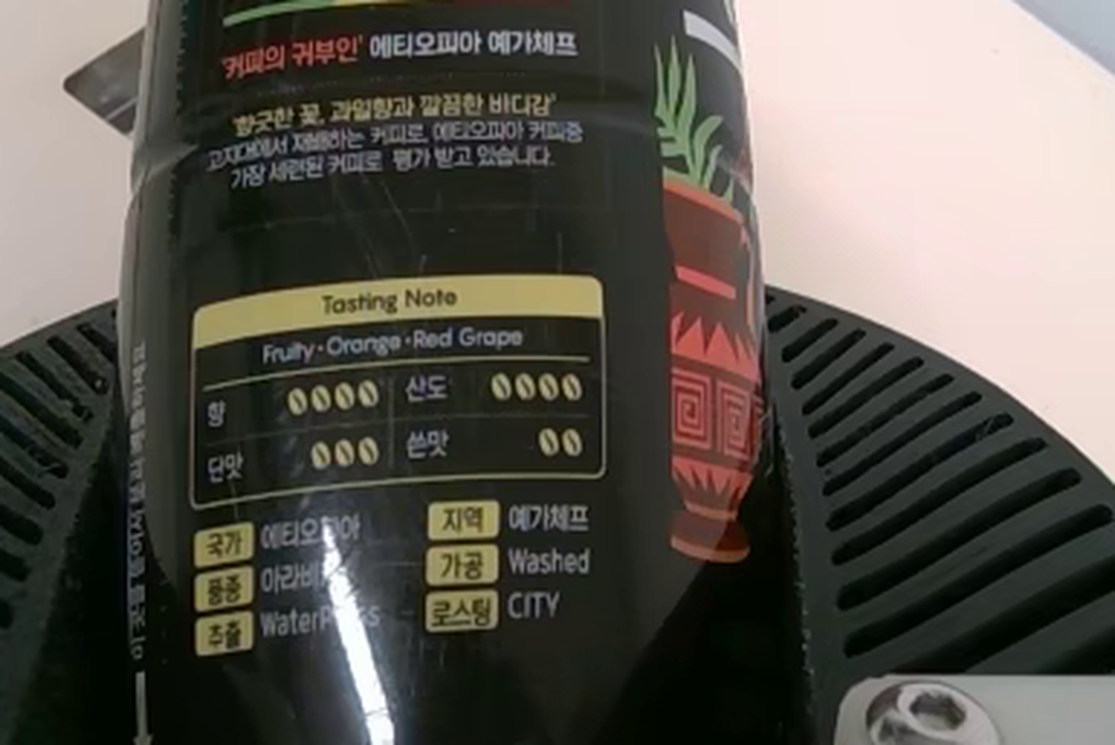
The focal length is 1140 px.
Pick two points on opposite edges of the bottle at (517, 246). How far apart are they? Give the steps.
Physical span ≈ 5.5 cm
Edge pixels: (125, 246), (757, 246)
Span in the image = 757 - 125 = 632 px
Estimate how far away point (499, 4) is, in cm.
9.4
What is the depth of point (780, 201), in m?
0.278
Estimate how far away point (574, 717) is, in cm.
8.1
